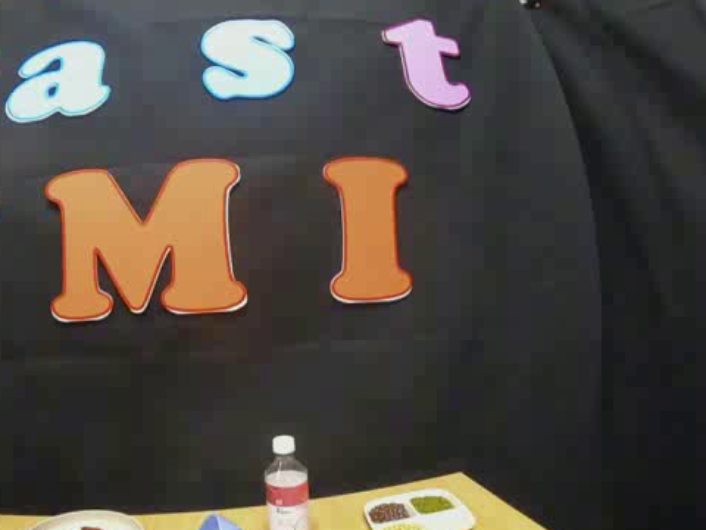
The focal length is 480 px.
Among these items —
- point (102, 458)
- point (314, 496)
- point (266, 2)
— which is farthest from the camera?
point (266, 2)

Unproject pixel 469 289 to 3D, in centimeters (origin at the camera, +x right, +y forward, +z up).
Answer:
(22.7, 91.5, -4.7)

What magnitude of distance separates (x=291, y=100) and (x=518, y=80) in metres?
0.52

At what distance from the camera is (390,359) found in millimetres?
853

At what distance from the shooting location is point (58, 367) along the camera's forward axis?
0.68 m

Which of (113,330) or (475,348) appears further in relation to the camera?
(475,348)

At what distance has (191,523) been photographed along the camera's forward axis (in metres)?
0.61

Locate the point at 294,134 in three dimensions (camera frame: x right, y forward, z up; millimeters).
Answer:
(-95, 848, 275)

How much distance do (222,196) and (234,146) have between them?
11.1cm

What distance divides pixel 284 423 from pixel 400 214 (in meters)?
0.48

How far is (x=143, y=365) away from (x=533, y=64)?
1.09 meters

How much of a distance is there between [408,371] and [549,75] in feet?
2.70

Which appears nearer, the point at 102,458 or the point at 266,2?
the point at 102,458

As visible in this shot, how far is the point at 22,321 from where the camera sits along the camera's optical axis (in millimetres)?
673

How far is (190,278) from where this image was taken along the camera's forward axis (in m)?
0.76

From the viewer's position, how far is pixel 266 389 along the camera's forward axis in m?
0.78

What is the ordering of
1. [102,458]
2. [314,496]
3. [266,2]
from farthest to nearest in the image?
[266,2]
[314,496]
[102,458]

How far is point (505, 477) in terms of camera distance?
35.05 inches

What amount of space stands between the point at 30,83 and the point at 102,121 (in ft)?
0.66

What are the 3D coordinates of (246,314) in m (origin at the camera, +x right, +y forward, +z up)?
(-0.177, 0.784, -0.093)

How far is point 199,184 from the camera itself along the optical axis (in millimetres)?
782

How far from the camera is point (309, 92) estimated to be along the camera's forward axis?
86.8cm

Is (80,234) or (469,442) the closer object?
(80,234)
